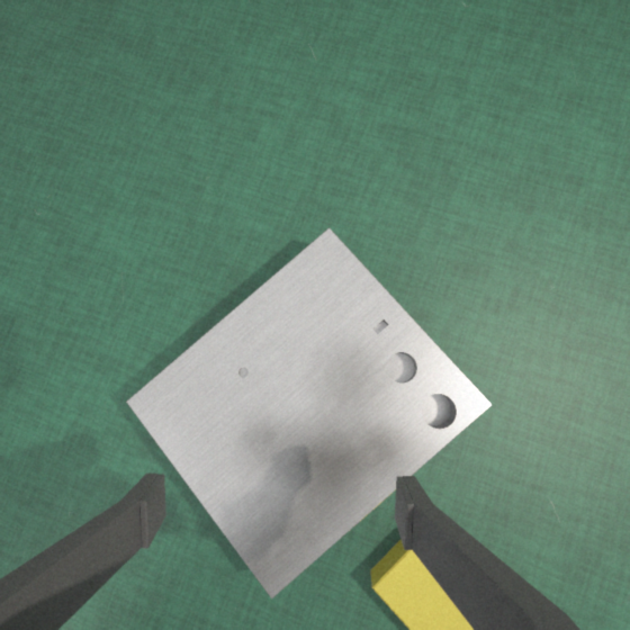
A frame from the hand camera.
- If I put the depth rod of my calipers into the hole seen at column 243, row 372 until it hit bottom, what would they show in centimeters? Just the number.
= 0.3
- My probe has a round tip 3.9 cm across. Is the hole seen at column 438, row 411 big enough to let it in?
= no
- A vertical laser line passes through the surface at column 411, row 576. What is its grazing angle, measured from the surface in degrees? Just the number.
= 90
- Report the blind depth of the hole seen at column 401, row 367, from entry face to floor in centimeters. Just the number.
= 1.1
